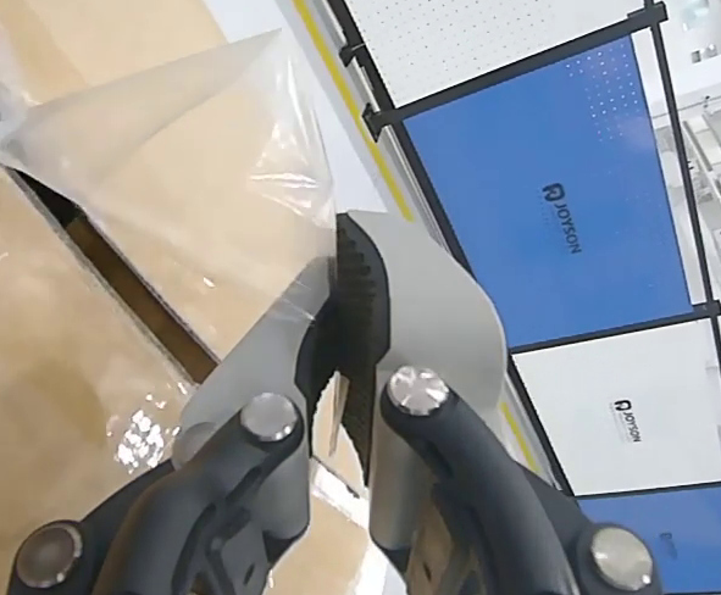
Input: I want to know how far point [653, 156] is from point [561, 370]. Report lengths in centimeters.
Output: 138.3
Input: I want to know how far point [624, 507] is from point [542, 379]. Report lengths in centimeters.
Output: 126.0
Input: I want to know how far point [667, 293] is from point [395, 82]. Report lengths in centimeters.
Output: 167.0
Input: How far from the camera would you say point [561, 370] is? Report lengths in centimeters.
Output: 334.8
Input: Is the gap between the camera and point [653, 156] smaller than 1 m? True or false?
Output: False
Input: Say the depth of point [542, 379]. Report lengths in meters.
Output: 3.433
